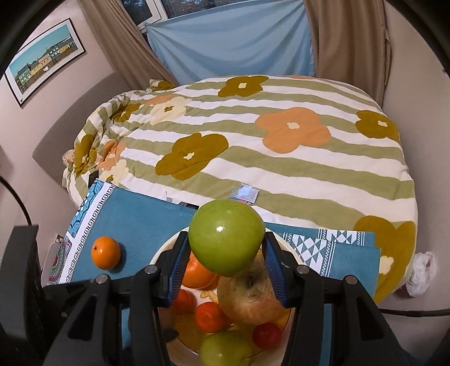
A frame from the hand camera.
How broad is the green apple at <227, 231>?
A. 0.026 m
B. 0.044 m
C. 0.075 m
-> B
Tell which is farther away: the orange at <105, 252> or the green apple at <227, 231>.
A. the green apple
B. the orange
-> B
